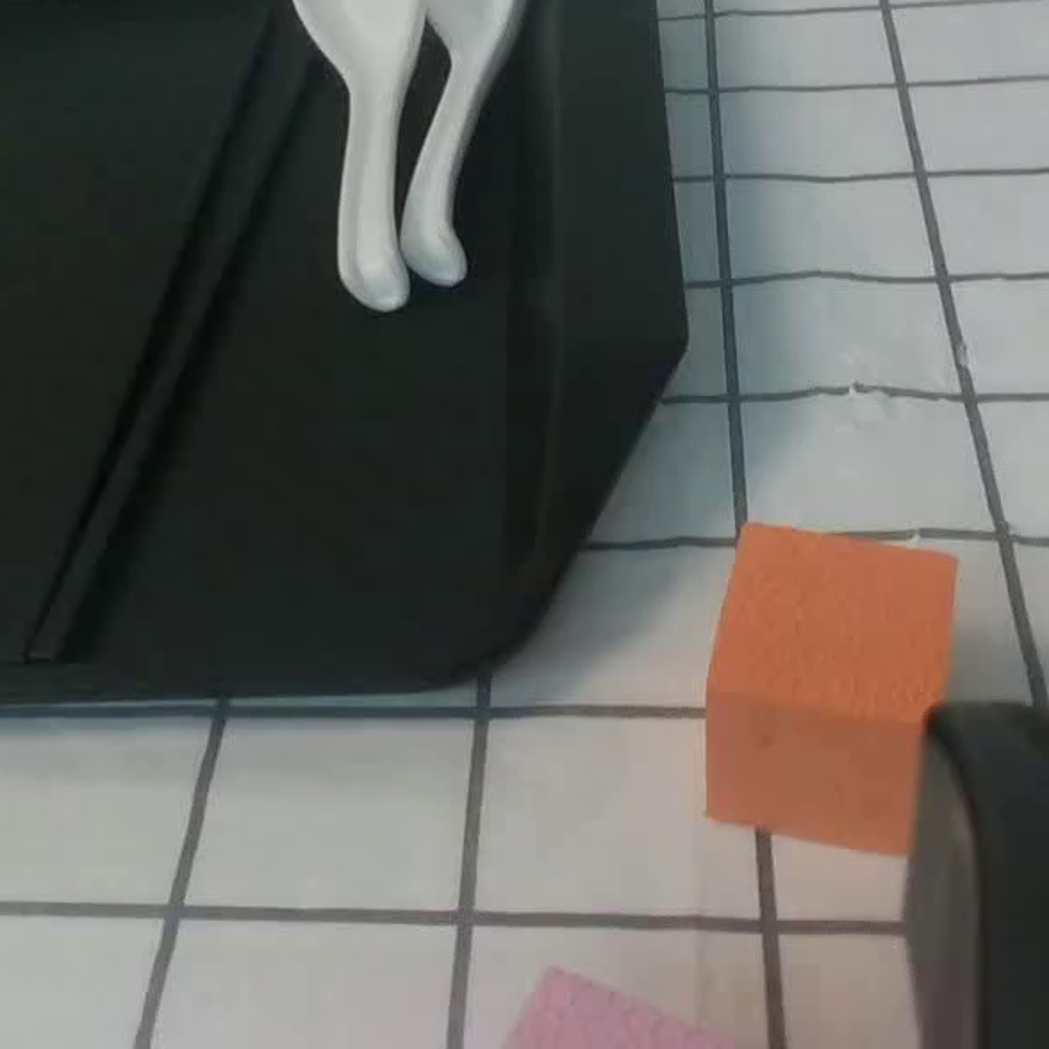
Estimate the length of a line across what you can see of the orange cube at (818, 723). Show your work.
Real span ≈ 5.0 cm
Edges: (797, 839), (854, 537)
Apparent span = √((854 - 797)² + (839 - 537)²) = 307 px
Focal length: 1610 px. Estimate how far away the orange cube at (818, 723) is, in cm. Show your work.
Depth = focal length · real span / apparent span = 1610 · 5.0 / 307 = 26.2 cm
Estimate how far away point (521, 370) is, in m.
0.349
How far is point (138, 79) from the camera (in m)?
0.456
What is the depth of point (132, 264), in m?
0.393
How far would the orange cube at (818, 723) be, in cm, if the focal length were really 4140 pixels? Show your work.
Depth = focal length · real span / apparent span = 4140 · 5.0 / 307 = 67.4 cm
